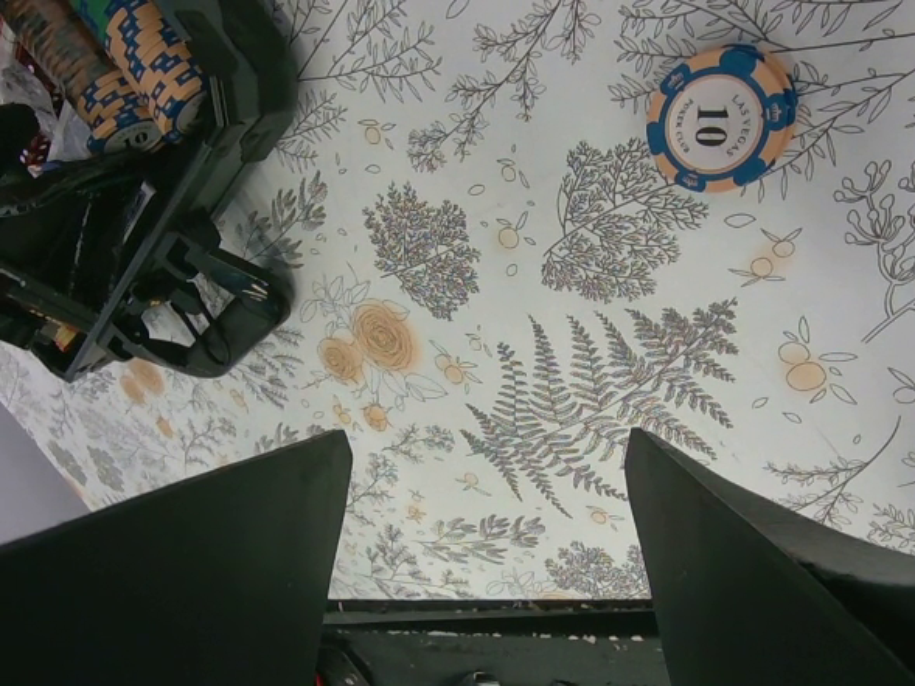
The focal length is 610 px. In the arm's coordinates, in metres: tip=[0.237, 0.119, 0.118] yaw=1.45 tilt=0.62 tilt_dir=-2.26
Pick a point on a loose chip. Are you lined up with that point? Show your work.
Loose chip: pixel (724, 117)
Spot straight below the gripper: (635, 287)
Gap right in the image: about 0.023 m
Gap up in the image: about 0.064 m
Image right, in the arm's axes = (cos(yaw), sin(yaw)) = (cos(1.45), sin(1.45)) = (0.121, 0.993)
Image up, in the arm's axes = (-sin(yaw), cos(yaw)) = (-0.993, 0.121)
Move = gap right * image right + gap up * image up = 0.023 * (0.121, 0.993) + 0.064 * (-0.993, 0.121) = (-0.061, 0.031) m
Target = tip + move = (0.237, 0.119) + (-0.061, 0.031) = (0.176, 0.150) m
Length of the move = sqrt((-0.061)^2 + 0.031^2) = 0.068 m
Lined up (within 0.02 m)? 0.068 >= 0.02, so no
